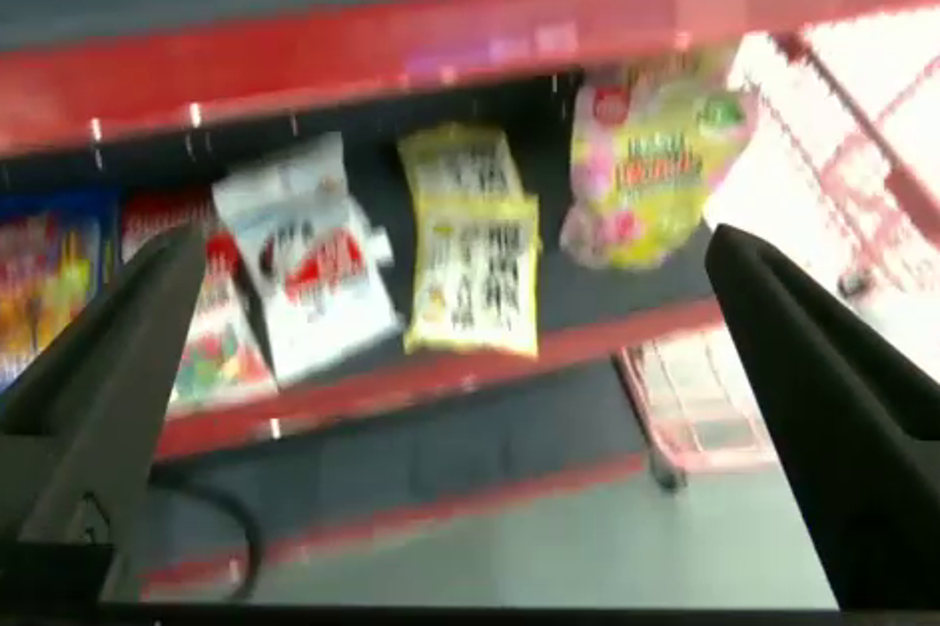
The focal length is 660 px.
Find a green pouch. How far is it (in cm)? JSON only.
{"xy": [657, 128], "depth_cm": 60.6}
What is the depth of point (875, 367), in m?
0.09
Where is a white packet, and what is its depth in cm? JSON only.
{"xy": [290, 242], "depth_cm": 67.0}
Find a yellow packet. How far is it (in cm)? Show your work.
Pixel: (464, 236)
Edge pixels: (416, 273), (535, 277)
Apparent size = √((535 - 416)² + (277 - 273)²) = 119 px
Real size ≈ 12.3 cm
Distance = focal length × real size / apparent size = 660 × 12.3 / 119 = 68.2 cm
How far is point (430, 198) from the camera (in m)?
0.74
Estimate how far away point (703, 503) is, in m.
1.07
